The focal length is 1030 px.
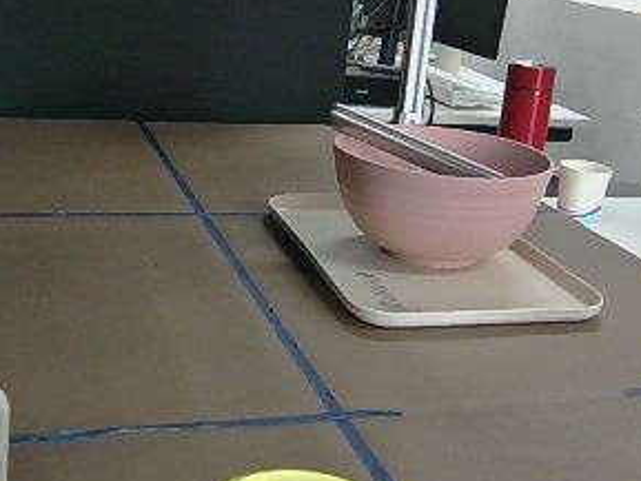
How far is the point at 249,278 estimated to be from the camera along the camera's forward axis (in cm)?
85.1

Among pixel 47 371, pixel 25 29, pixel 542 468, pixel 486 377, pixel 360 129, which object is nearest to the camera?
pixel 542 468

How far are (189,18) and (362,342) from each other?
0.756 m

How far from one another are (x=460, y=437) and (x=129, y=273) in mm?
323

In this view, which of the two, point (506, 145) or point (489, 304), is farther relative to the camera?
point (506, 145)

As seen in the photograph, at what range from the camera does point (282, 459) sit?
585 millimetres

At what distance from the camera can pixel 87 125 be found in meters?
1.316

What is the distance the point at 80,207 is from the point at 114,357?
0.329m

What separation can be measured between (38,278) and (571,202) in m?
0.834

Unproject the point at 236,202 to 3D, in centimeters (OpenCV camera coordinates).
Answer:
(-8.6, -3.9, 104.7)

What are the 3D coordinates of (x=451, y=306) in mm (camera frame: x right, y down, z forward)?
(104, 52, 821)

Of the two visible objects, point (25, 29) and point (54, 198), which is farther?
point (25, 29)

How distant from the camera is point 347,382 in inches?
27.02

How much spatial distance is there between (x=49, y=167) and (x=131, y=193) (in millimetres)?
120

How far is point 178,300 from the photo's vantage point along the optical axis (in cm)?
78.9

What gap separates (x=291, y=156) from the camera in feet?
4.155

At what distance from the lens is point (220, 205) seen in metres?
1.034

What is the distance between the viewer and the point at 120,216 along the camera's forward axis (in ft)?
3.182

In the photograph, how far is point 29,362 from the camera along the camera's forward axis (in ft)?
2.193

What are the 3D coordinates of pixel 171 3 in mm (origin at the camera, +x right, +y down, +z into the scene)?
(-200, -318, 1356)

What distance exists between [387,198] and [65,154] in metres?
0.469

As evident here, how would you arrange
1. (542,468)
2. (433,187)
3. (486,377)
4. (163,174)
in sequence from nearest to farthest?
(542,468) → (486,377) → (433,187) → (163,174)
